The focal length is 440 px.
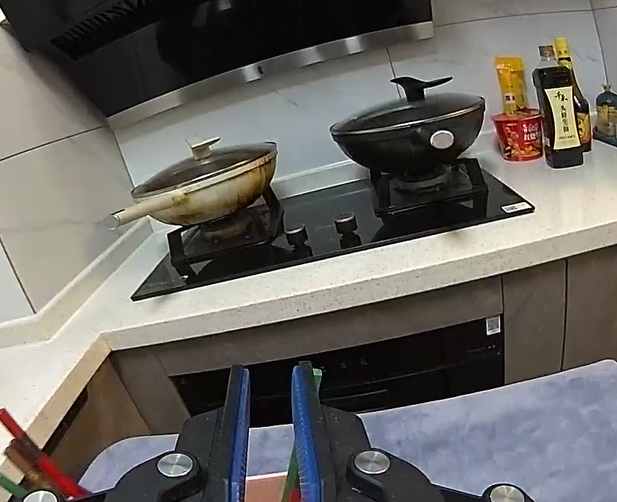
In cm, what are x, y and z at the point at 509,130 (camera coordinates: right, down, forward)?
(48.4, -28.9, 94.8)

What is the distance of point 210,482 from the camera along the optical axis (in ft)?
0.237

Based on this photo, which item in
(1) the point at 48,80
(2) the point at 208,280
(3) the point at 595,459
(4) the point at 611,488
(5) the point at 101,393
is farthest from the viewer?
(1) the point at 48,80

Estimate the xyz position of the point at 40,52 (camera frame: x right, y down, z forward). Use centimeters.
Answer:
(-63.9, -49.8, 84.6)

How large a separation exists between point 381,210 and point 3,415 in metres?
0.750

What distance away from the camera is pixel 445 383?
2.379 ft

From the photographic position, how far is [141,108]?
1.079m

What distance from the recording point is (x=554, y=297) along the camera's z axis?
0.649m

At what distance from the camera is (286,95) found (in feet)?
3.649

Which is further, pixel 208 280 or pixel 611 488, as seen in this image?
pixel 208 280

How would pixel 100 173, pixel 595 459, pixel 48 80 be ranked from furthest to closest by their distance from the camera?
pixel 100 173, pixel 48 80, pixel 595 459

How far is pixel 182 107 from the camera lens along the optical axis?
113.3cm

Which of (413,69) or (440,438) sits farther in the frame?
(413,69)

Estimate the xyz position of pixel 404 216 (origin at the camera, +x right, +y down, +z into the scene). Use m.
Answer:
(0.182, -0.066, 0.818)

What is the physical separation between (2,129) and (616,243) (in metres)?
1.143

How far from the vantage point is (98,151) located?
106.6 centimetres

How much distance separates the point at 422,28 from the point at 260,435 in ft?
3.181

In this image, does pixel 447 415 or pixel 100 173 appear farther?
pixel 100 173

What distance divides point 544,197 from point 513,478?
57.4cm

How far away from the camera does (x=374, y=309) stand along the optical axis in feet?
2.195

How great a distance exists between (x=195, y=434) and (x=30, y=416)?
587 millimetres

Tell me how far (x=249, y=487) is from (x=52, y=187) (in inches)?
33.60

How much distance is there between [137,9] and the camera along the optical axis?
0.816 m
